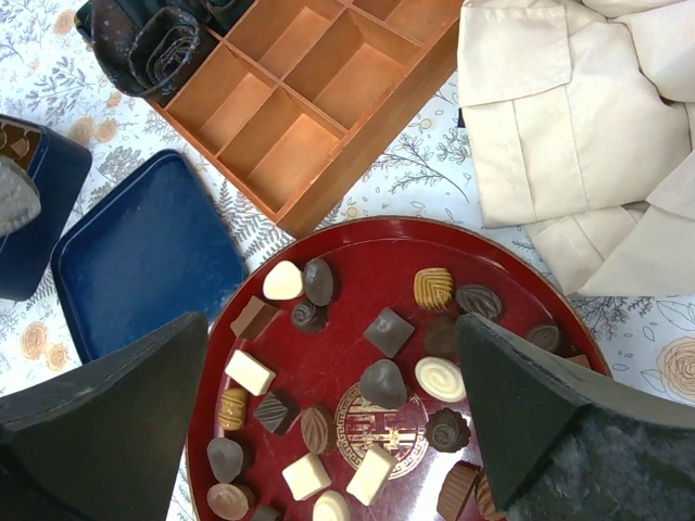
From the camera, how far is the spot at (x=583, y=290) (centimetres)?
29.3 cm.
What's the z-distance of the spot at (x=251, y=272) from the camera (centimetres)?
37.5 cm.
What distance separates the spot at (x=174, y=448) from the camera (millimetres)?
117 mm.
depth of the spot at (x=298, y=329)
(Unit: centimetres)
37.1 cm.
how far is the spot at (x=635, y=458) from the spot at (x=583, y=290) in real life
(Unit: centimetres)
25.5 cm.
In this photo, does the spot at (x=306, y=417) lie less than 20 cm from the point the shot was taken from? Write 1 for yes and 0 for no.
0
